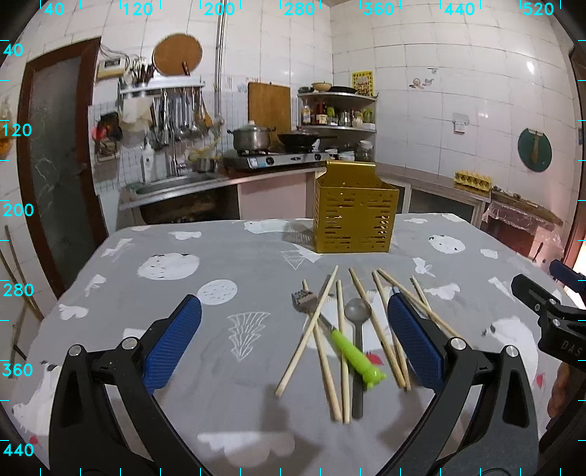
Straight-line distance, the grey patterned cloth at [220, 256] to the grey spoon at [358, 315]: 0.260 m.
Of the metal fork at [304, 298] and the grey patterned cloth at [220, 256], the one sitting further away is the grey patterned cloth.
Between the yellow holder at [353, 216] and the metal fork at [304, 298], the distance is 0.180 m.
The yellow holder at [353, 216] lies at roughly 0.398 m from the camera.
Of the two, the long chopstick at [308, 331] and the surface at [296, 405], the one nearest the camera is the surface at [296, 405].
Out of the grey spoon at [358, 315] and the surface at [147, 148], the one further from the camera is the surface at [147, 148].
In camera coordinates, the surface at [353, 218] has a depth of 0.400 m.
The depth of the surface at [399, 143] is 1.778 m.
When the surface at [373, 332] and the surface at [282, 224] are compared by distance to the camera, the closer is the surface at [373, 332].
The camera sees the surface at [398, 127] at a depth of 1.729 m.
